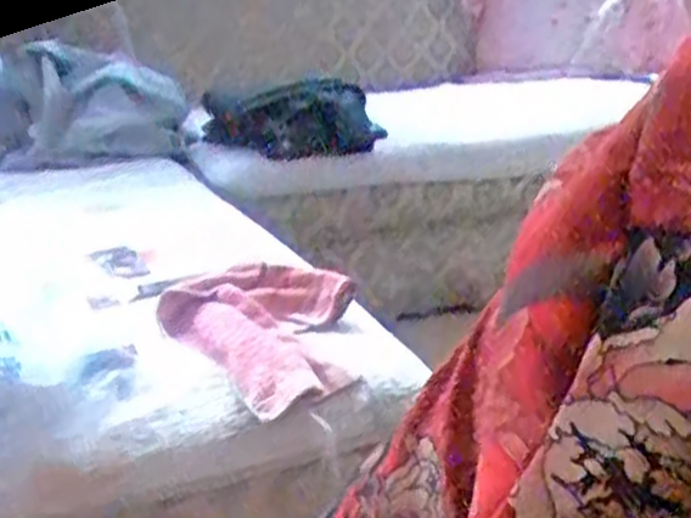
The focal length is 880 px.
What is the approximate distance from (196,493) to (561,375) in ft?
1.869

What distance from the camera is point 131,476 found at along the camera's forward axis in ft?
2.353

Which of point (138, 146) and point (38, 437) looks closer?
point (38, 437)

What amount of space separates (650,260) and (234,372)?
61.6cm

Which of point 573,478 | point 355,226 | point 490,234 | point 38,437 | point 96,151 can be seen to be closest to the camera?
point 573,478

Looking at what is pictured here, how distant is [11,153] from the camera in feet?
5.084

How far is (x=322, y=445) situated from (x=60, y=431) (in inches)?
8.78

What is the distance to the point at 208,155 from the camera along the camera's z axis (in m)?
1.707

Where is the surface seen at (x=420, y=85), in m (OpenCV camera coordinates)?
(0.197, -0.457, 2.315)

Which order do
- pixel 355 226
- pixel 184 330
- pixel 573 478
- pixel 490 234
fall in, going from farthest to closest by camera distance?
pixel 490 234, pixel 355 226, pixel 184 330, pixel 573 478

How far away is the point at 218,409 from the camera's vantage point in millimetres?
762

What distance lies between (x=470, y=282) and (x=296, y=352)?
124.9 centimetres

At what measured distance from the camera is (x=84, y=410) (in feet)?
2.388

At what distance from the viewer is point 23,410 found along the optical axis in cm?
70.6

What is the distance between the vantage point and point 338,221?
1806 mm

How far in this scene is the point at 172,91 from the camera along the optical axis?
187.9cm

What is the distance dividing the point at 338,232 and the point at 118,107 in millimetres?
506

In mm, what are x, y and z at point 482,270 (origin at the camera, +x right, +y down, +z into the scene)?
(317, 27, 2037)

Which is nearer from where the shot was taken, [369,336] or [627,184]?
[627,184]

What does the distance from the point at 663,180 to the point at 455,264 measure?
1.790 meters

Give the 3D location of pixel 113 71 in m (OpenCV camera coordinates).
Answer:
(-0.420, -0.340, 1.583)

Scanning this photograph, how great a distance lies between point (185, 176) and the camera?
5.750 ft
